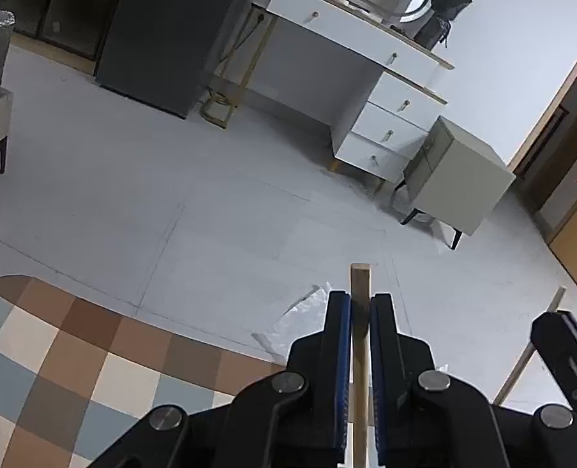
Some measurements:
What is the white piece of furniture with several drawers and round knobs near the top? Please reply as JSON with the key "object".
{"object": "desk"}
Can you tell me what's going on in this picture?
A black gripper holds a thin wooden stick upright beside a checkered surface, in a room with a pale floor, a white desk with drawers and a small grey cabinet.
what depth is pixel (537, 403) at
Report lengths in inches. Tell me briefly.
43.3in, roughly.
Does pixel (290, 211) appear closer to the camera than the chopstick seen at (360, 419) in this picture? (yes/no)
no
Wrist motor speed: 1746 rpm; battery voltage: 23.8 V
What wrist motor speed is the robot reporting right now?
The wrist motor speed is 1746 rpm.
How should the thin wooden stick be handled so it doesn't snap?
Grip gently, avoid bending it
